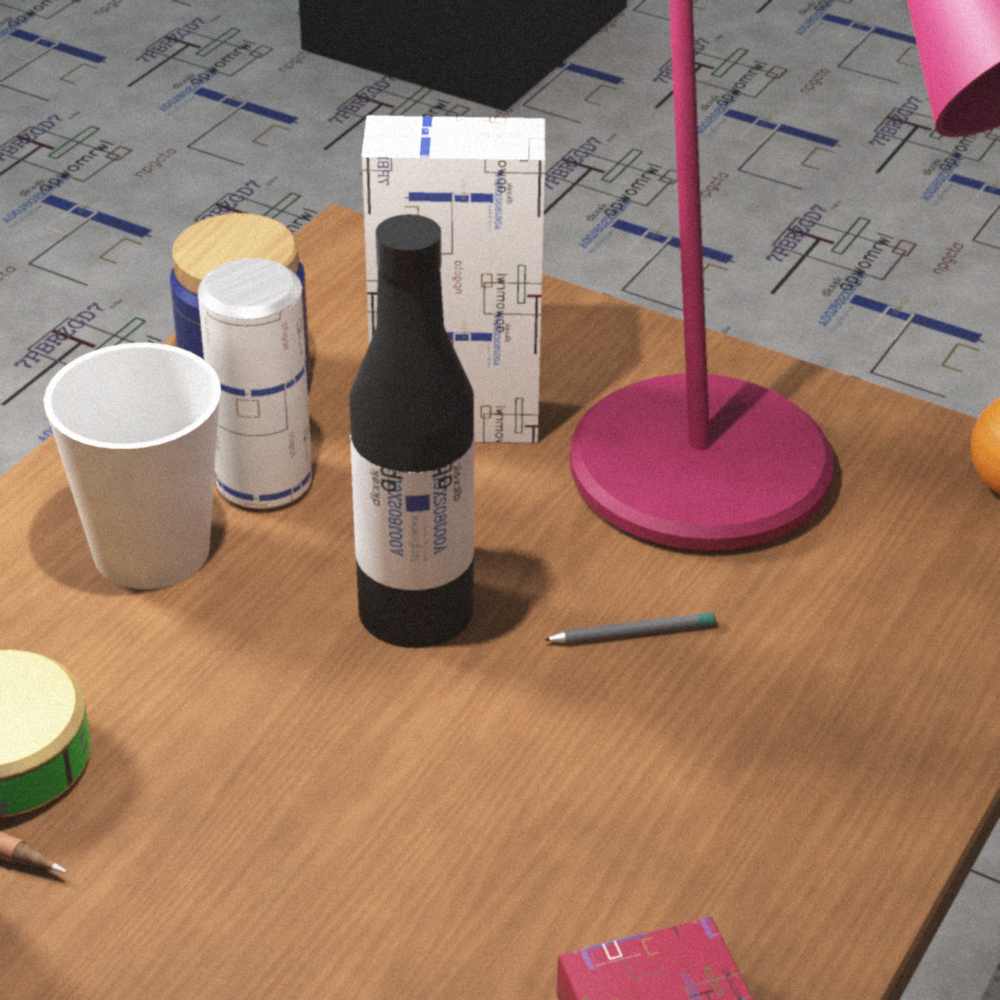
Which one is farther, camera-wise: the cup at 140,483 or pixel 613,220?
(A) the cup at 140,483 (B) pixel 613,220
B
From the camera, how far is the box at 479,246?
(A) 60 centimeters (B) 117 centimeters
B
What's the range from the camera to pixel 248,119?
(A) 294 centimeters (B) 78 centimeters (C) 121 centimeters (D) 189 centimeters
A
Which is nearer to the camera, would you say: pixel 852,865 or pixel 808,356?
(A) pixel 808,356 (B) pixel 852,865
B
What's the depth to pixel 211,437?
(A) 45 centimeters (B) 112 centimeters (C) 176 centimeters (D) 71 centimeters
B
